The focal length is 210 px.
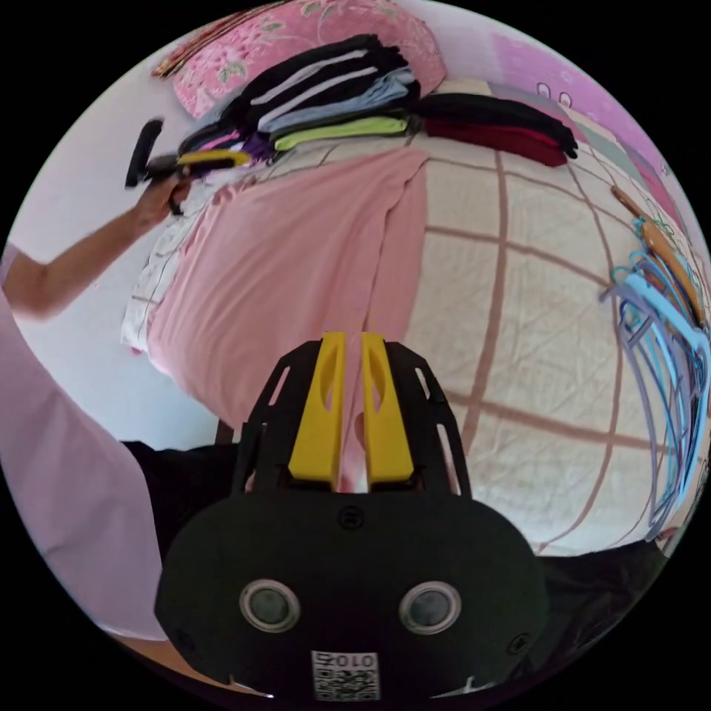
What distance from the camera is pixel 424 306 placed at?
0.659ft

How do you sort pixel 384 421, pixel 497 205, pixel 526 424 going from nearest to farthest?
pixel 384 421 < pixel 526 424 < pixel 497 205

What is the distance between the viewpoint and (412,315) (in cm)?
20.4

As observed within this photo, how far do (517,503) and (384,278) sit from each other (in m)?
0.266

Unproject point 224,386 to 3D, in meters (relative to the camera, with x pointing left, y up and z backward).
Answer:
(0.193, -0.033, -0.265)

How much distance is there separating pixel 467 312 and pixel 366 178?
268mm

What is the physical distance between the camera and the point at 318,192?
10.78 inches

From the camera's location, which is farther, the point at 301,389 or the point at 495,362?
the point at 495,362

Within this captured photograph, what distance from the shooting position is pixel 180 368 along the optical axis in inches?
12.69

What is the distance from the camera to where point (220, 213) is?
39.2 cm

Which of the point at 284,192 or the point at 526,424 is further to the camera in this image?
the point at 284,192

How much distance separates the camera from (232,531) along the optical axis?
1.52 inches

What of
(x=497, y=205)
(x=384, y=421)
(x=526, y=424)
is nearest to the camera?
(x=384, y=421)

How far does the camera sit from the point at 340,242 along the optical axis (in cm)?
23.8

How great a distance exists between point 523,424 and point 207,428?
146.2 cm

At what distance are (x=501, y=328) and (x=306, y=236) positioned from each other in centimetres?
27.2

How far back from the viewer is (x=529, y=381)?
0.494ft

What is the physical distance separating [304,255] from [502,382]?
27.6 cm

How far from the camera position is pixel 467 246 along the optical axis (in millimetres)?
192

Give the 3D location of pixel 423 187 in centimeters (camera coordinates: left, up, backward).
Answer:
(-9.5, 24.9, -22.1)

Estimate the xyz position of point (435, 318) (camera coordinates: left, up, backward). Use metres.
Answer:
(-0.079, 0.045, -0.195)

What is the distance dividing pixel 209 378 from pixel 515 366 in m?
0.398

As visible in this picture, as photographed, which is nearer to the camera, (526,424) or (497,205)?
(526,424)
